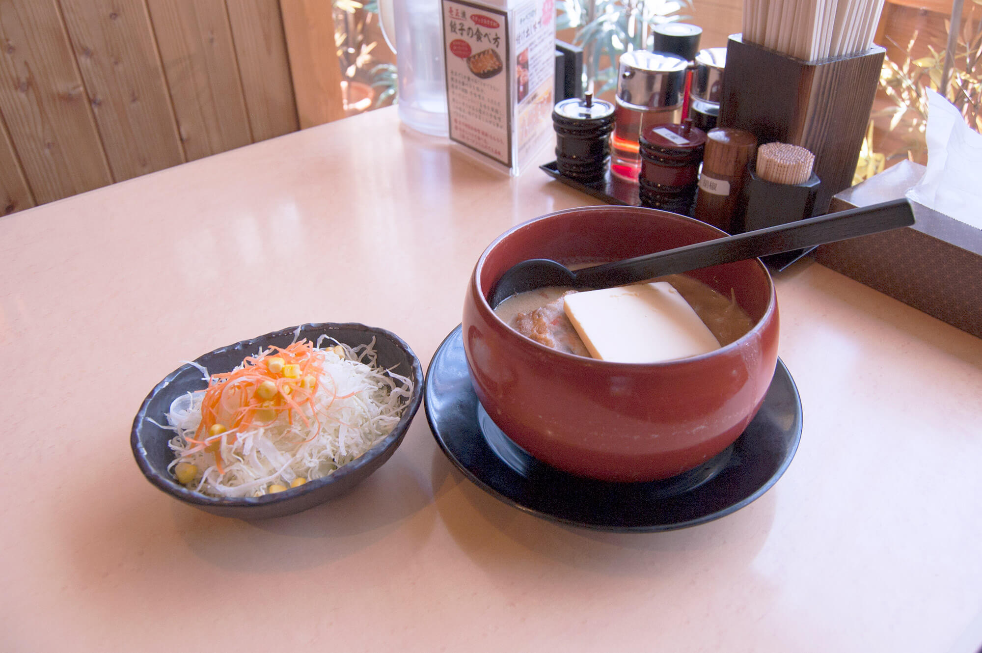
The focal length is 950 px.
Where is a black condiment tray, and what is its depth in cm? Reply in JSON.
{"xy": [629, 198], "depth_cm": 73.4}
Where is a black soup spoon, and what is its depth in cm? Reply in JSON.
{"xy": [706, 252], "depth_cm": 46.6}
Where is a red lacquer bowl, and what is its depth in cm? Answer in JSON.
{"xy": [613, 392], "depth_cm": 40.5}
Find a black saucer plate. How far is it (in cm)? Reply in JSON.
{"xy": [595, 495], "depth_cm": 44.7}
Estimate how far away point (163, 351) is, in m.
0.59
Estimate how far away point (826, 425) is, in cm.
51.7
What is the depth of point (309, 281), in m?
0.66
